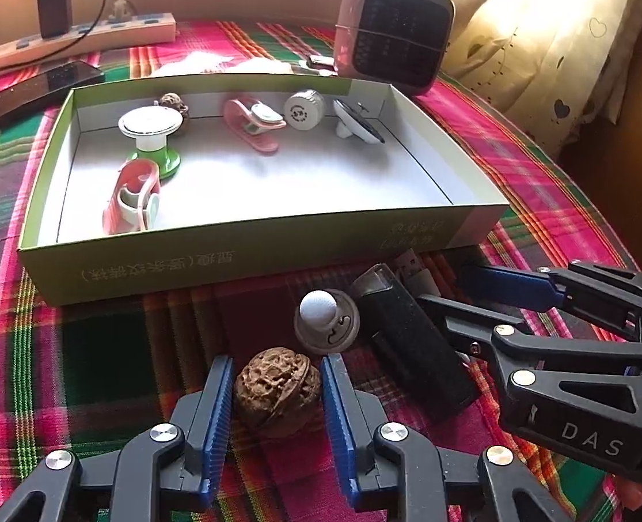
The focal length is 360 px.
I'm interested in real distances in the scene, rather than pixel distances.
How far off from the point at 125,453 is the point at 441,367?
0.11 m

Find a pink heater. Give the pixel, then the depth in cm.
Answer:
[391,29], 28.8 cm

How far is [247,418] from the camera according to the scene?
0.329 ft

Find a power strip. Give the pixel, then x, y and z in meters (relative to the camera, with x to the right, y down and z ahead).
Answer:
(80, 44), at (-0.263, -0.255, 0.280)

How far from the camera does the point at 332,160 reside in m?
0.23

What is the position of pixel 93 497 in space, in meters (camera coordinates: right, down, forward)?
(-0.049, 0.053, 0.054)

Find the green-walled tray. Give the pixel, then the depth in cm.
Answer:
[253,260], 14.0 cm

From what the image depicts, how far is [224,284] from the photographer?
0.15m

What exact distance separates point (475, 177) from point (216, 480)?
0.693 feet

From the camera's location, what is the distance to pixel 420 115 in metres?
0.24

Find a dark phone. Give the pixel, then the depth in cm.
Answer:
(17, 98), 19.1 cm

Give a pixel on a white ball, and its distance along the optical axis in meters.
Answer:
[325, 323], 0.120 meters

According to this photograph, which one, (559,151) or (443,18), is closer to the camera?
(443,18)

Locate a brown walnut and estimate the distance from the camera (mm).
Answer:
[276,389], 101 mm

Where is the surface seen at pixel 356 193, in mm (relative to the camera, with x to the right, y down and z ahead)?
(21, -40, 209)

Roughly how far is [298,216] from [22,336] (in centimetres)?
12.4

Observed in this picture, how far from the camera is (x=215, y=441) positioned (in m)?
0.07

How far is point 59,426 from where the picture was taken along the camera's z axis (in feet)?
0.29

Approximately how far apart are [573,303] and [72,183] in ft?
0.88

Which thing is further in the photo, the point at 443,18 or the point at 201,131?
the point at 443,18

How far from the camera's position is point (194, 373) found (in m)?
0.12

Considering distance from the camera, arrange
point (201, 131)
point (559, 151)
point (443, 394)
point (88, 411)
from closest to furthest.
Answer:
point (88, 411) → point (443, 394) → point (201, 131) → point (559, 151)

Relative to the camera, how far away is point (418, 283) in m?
0.16
